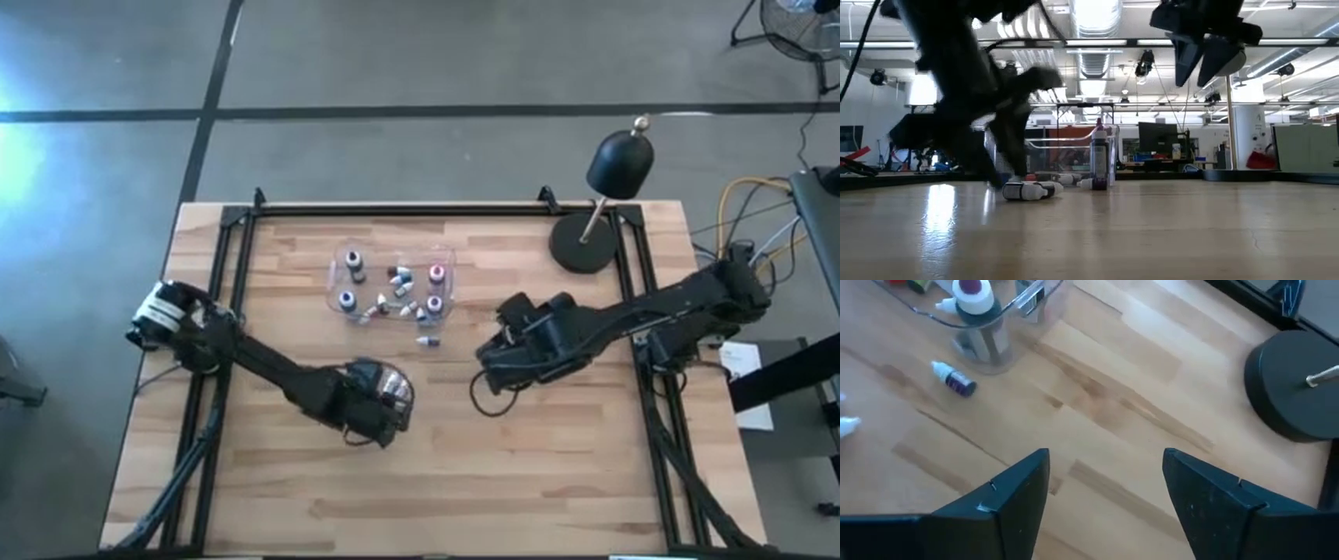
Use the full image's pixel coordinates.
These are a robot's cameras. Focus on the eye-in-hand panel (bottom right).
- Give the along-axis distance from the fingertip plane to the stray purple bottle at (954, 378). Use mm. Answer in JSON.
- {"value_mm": 152}
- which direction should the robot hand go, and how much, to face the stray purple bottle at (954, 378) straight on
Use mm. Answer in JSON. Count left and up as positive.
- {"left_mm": 143, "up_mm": 6}
